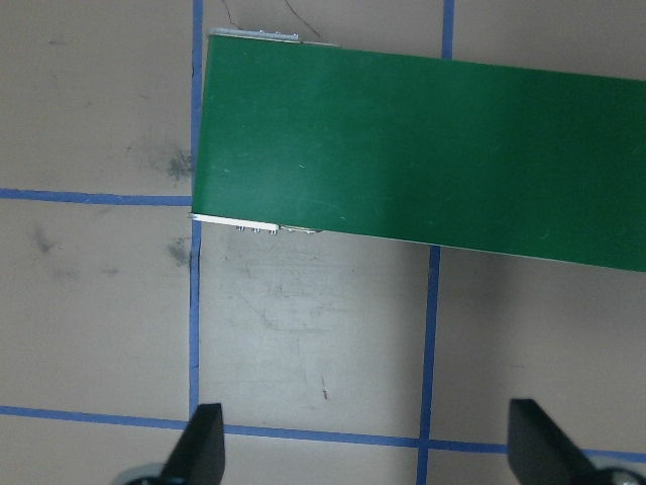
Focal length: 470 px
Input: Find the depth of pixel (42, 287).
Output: I'd estimate 0.497 metres.
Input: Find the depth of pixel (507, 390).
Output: I'd estimate 0.465 metres.
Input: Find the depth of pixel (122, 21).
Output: I'd estimate 0.467 metres.
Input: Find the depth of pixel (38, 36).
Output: I'd estimate 0.475 metres.
